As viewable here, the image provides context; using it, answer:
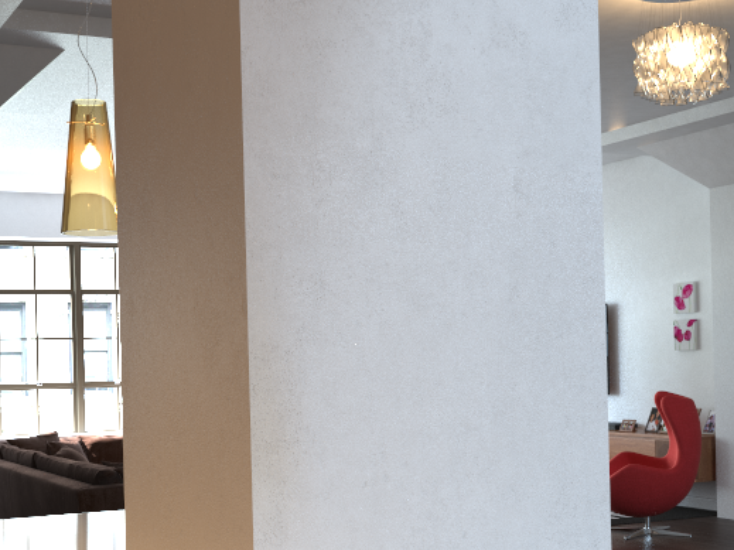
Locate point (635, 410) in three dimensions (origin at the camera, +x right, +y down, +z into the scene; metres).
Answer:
(2.35, 1.19, 10.93)

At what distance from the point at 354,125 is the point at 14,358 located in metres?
11.2

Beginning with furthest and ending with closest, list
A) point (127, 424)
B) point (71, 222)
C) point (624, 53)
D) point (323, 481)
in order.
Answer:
point (624, 53)
point (71, 222)
point (127, 424)
point (323, 481)

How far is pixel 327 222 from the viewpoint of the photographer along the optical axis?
5.73ft

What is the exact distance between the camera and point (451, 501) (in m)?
1.81

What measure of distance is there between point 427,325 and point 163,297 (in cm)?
46

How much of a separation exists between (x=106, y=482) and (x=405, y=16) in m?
6.35

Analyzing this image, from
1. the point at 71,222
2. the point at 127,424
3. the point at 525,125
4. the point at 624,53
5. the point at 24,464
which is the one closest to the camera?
the point at 525,125

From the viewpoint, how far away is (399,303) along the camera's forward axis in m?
1.79

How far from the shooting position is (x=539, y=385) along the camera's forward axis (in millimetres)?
1892

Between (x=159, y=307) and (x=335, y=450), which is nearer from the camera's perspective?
(x=335, y=450)

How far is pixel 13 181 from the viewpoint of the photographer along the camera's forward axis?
11.5 meters

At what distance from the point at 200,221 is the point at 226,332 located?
0.63ft

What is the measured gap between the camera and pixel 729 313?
31.3ft

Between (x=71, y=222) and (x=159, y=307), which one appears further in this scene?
(x=71, y=222)

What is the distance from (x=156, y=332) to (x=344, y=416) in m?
0.44

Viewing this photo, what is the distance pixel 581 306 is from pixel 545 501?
306 millimetres

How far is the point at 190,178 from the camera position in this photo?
6.19 ft

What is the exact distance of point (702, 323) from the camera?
10.2 metres

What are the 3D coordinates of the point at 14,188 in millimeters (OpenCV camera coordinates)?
(-3327, -809, 11949)

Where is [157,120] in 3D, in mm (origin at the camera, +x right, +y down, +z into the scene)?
(-333, -244, 2022)

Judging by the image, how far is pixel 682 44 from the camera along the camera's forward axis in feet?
19.4

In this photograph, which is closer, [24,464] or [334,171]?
[334,171]
